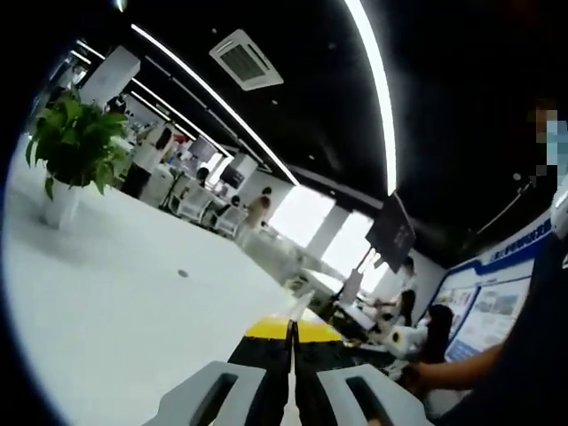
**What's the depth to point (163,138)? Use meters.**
Point (163,138) sits about 1.748 meters away.

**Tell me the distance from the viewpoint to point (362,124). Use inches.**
Maybe 82.1 inches.

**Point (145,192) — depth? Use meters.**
Approximately 2.166 meters.

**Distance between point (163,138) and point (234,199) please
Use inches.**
About 70.5 inches apart.

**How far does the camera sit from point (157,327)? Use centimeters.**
Estimated at 26.6 centimeters.

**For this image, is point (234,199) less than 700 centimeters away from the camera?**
yes

